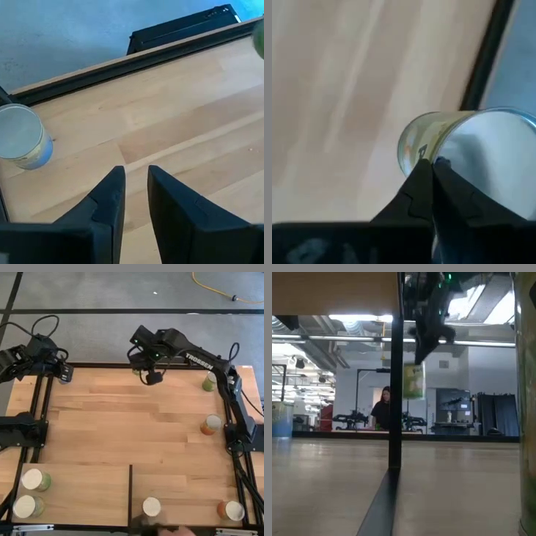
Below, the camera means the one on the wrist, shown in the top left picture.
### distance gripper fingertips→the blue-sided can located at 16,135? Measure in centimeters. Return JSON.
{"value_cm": 21.1}

